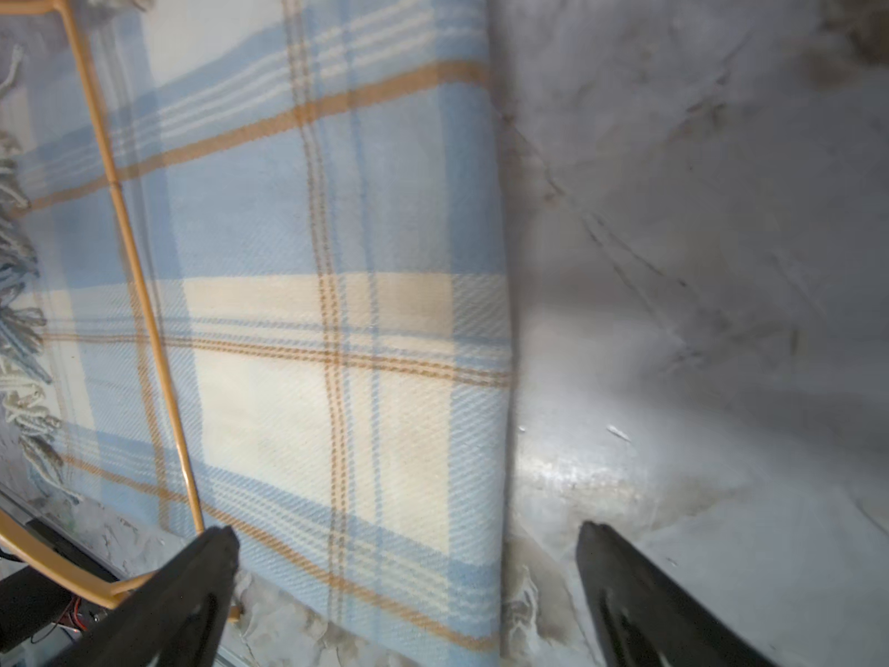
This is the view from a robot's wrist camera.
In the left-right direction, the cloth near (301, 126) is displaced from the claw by 4.6 cm to the left.
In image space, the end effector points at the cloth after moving up.
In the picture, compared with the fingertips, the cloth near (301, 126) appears higher.
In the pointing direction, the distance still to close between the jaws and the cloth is 10.8 cm.
